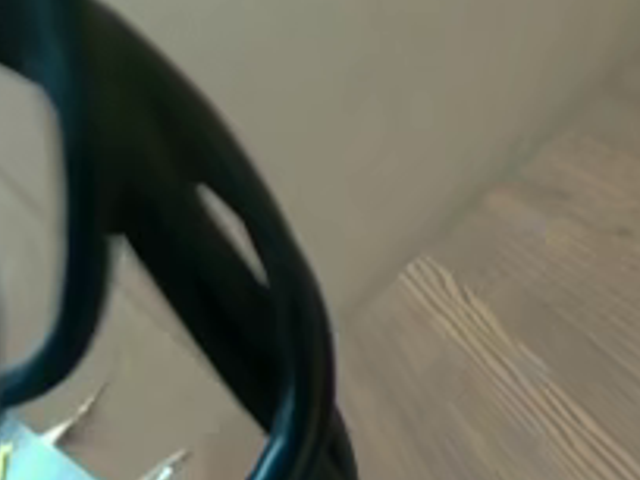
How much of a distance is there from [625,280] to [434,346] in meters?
0.179

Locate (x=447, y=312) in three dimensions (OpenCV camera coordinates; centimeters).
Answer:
(11.0, 6.2, 86.1)

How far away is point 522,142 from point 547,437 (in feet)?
1.216

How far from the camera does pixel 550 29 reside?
93.2 centimetres

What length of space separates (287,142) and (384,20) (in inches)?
5.34

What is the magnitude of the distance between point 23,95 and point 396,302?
0.360 meters

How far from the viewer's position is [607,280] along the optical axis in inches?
29.43

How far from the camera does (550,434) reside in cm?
66.9

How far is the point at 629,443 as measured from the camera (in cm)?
61.5

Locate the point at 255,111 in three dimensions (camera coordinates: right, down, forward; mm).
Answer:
(-51, -109, 891)

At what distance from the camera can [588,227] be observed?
2.674 ft

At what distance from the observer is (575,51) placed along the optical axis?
0.945m

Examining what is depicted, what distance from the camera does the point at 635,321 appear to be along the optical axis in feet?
2.274

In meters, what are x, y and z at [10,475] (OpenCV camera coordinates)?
(-1.054, 0.818, 3.624)

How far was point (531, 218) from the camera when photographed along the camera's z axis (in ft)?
2.886

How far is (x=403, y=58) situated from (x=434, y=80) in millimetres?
37

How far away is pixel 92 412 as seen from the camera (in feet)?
3.122
